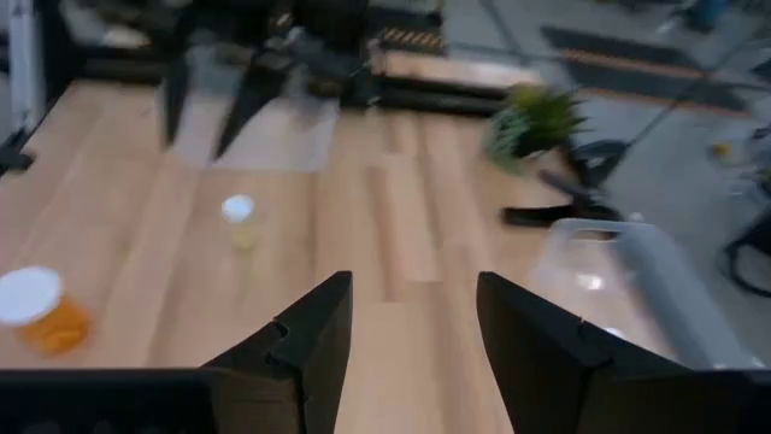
Range to the small bottle at (239, 204)?
[A] 36.9 cm [B] 71.8 cm
A
Tell me the sideways distance I'd have to cover to line up with the small bottle at (239, 204).
[A] left: 14.7 cm [B] right: 14.7 cm
A
In which lateral direction, left or right, does the white cap at (30, 285) sit relative to the gripper?
[A] right [B] left
B
